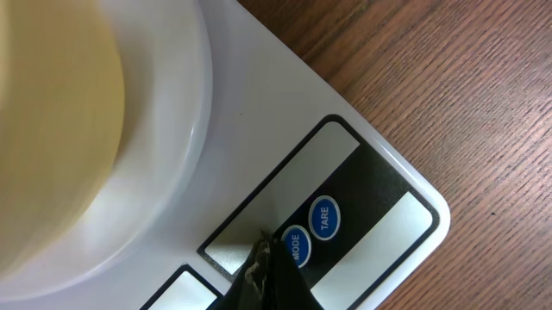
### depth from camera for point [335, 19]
4.6 inches

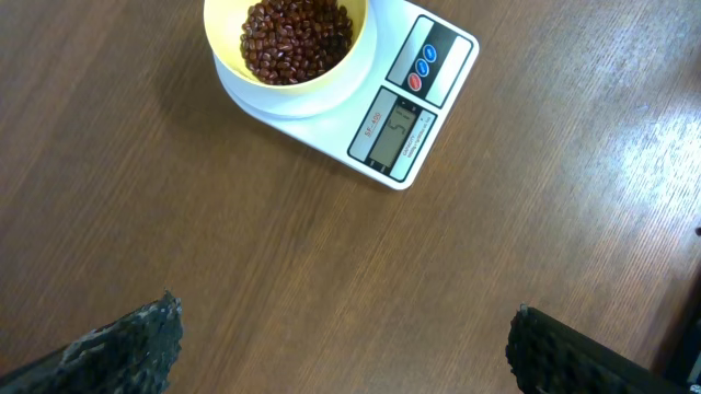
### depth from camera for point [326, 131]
12.0 inches

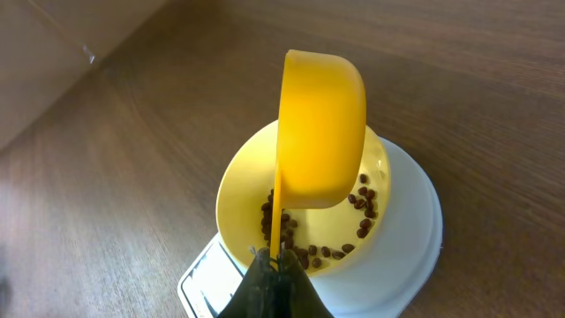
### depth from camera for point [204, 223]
12.3 inches

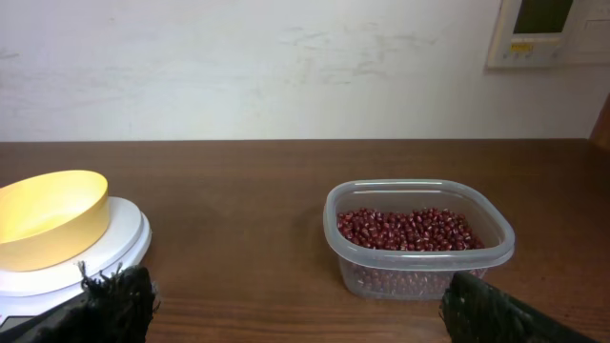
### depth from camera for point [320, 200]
17.3 inches

